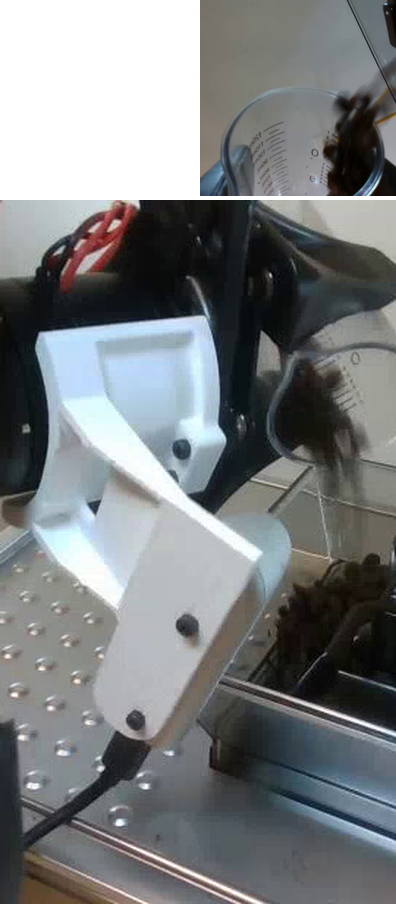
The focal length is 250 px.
Operator: Which object, point (219, 173) or point (254, 51), has more distance to the camera?
Robot: Point (254, 51).
Operator: From where this photo was taken, how far away is point (216, 61)?
Robot: Approximately 65.6 cm.
Operator: camera to point (330, 39) distance pls
Robot: Approximately 71.4 cm.
Operator: How far off is point (254, 51) from point (219, 173)?
Robot: Approximately 61.6 cm.
Operator: Which one's further back, point (207, 89) or point (210, 183)?
Robot: Point (207, 89).
Operator: Give me the depth of point (216, 96).
Robot: Approximately 63.8 cm.
